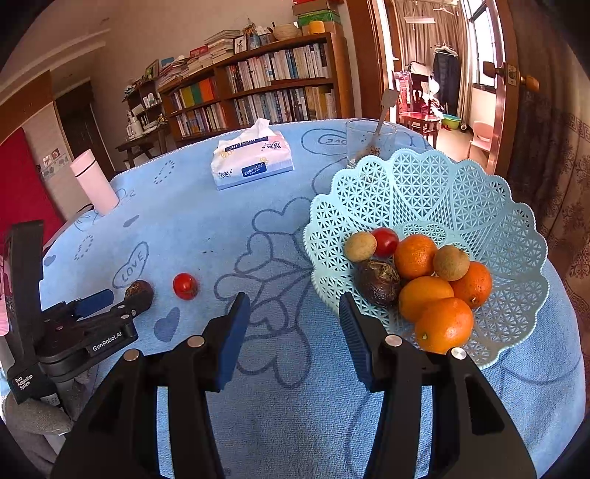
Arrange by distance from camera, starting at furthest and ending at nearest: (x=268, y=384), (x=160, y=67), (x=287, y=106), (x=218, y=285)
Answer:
(x=160, y=67), (x=287, y=106), (x=218, y=285), (x=268, y=384)

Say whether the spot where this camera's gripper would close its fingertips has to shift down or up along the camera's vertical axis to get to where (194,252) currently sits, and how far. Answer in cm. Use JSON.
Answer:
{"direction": "up", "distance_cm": 2.3}

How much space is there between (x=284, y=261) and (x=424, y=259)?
12.7 centimetres

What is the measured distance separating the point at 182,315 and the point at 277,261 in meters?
0.109

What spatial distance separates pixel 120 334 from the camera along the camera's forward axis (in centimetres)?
11.5

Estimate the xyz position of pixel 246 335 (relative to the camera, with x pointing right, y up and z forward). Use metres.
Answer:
(-0.037, -0.076, 0.170)

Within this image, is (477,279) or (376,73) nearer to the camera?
(477,279)

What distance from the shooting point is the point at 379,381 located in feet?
0.200

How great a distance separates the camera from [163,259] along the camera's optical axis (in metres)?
0.251

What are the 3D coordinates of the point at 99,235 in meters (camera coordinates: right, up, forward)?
(-0.370, 0.011, 0.320)

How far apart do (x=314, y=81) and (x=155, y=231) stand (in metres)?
1.115

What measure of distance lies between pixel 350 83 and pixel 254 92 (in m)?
0.589

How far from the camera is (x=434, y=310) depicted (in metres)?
0.110

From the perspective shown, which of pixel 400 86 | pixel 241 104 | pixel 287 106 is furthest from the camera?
pixel 400 86

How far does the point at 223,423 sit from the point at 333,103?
50.05 inches

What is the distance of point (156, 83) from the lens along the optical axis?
5.737 feet

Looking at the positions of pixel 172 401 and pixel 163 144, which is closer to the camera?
pixel 172 401

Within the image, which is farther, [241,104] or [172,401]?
[241,104]

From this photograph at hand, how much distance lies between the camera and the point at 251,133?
0.350 meters

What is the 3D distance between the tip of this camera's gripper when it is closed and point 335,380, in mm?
67

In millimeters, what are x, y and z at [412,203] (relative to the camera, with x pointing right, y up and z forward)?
(131, 41, 219)

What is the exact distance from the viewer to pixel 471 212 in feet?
0.593

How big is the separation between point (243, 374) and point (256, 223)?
16.9 cm

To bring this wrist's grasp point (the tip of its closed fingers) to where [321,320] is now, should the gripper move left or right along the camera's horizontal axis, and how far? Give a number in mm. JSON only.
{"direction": "right", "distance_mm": 22}

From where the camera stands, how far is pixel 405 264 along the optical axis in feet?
0.513

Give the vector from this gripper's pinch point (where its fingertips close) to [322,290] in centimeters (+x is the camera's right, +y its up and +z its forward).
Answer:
(1.8, 0.6, 1.0)

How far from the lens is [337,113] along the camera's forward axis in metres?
1.013
